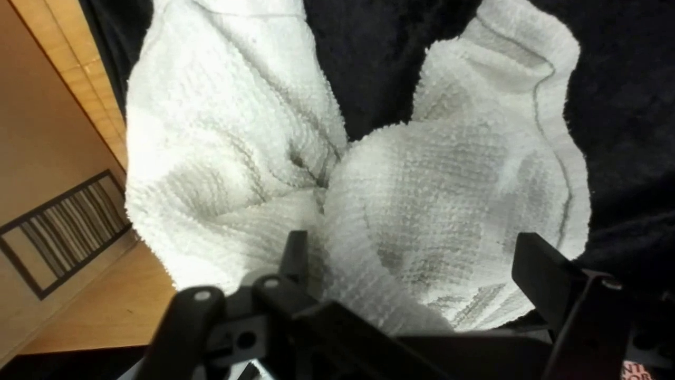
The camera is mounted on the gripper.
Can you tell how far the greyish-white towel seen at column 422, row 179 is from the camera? 15.5 cm.
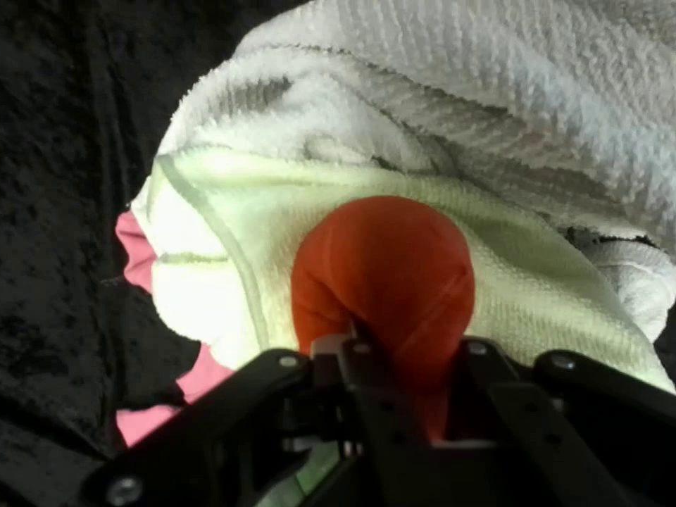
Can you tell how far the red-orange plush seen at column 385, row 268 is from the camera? 14.0 cm.
